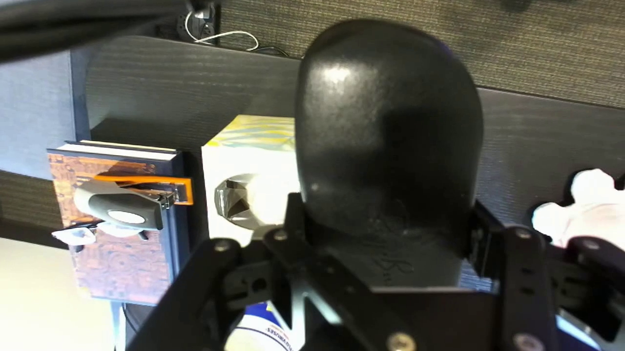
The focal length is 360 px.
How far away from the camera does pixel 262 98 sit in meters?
0.448

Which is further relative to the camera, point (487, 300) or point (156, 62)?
point (156, 62)

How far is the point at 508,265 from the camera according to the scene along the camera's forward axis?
0.099 meters

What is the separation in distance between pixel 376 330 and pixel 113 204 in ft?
1.250

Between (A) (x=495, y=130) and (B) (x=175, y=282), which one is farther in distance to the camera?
(A) (x=495, y=130)

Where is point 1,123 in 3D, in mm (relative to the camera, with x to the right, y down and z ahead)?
(-702, -120, 806)

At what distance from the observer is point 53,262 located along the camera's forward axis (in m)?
1.276

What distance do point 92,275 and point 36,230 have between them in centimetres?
116.1

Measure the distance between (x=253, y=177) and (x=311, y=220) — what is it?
0.169 meters

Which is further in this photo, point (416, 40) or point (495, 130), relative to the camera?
point (495, 130)

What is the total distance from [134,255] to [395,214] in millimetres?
462

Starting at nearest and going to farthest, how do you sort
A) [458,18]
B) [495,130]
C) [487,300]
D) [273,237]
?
[487,300] → [273,237] → [495,130] → [458,18]

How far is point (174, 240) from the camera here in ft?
1.599

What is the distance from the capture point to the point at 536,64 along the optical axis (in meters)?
1.074

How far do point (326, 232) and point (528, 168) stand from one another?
41.0cm

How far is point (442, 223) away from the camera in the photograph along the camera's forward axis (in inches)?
5.54

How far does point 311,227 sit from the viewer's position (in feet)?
0.479

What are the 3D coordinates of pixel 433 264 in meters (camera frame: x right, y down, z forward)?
(0.049, 0.036, 0.146)

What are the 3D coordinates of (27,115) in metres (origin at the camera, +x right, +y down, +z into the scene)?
(-0.634, -0.135, 0.794)

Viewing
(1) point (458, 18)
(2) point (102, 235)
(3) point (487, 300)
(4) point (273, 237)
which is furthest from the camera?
(1) point (458, 18)

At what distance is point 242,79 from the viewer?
0.441m

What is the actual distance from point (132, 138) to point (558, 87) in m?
1.186

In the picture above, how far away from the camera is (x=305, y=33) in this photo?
109.4 cm
